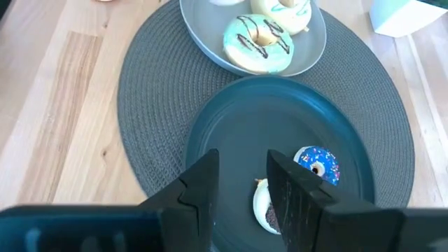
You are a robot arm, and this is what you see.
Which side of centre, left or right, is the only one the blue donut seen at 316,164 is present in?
right
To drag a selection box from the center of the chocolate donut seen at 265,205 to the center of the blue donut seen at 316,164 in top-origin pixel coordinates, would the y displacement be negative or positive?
negative
